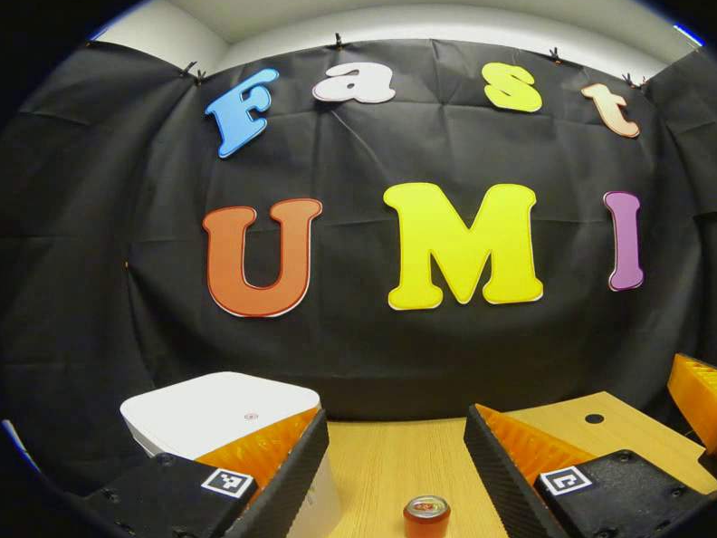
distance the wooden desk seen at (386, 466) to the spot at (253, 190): 29.5 in.
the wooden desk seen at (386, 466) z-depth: 17.7 in.
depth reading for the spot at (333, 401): 23.3 in.
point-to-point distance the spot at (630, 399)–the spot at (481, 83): 44.0 in.
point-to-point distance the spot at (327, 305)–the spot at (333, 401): 10.0 in.
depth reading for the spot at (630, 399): 17.7 in.
